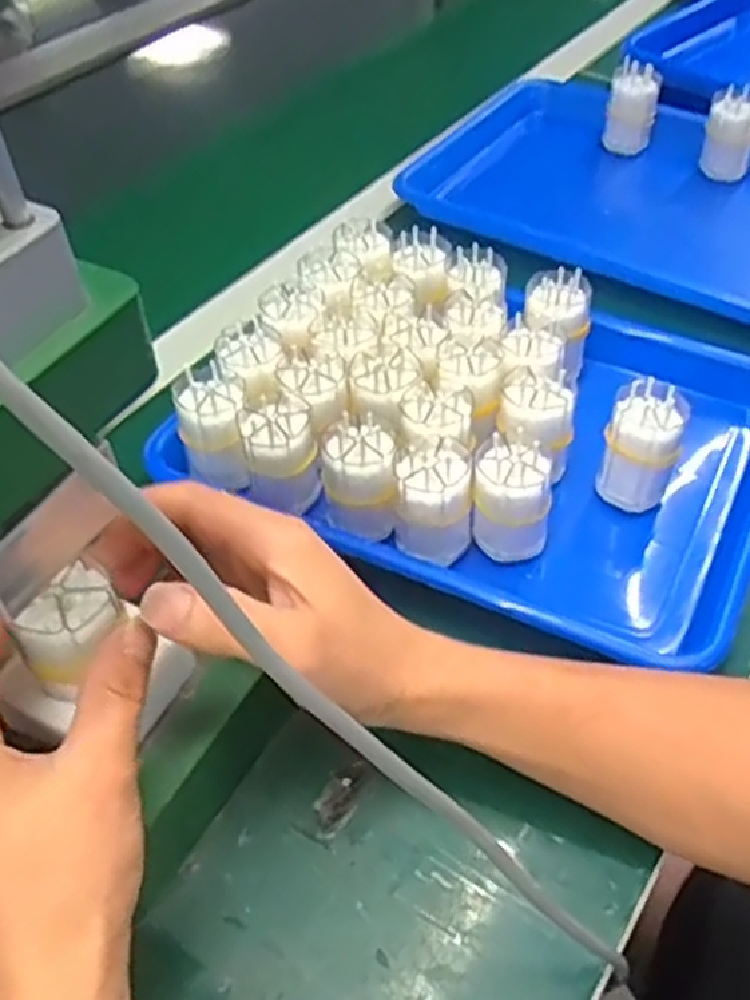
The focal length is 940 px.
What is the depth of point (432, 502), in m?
0.466
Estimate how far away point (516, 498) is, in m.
0.467
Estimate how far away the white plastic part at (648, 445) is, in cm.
50.8
